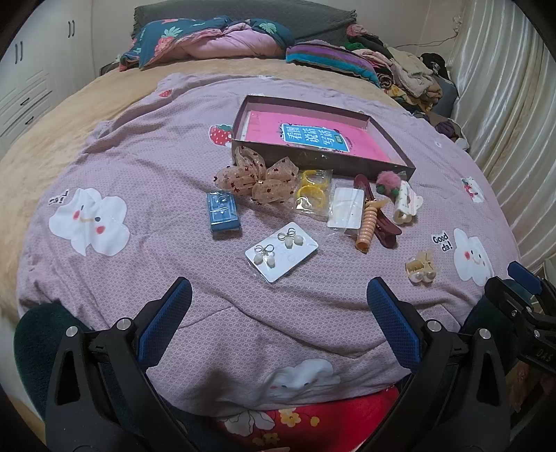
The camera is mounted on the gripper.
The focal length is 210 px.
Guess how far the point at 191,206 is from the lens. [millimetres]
236 mm
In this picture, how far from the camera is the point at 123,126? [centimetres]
29.8 cm
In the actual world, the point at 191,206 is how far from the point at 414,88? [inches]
77.1 in
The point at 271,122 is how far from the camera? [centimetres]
40.2 cm
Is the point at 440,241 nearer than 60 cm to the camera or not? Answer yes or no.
yes
